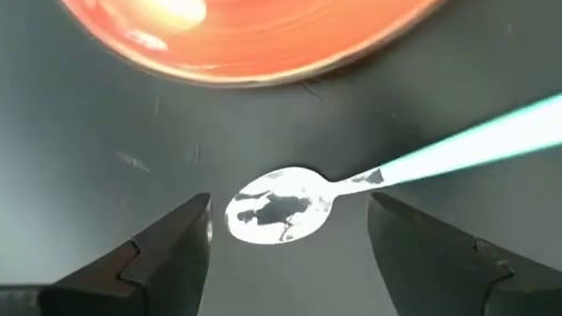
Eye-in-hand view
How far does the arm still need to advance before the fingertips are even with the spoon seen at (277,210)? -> 3.5 in.
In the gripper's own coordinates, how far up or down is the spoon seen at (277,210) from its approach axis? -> Down by 2.0 in.
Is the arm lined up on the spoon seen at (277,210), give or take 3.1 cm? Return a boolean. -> False
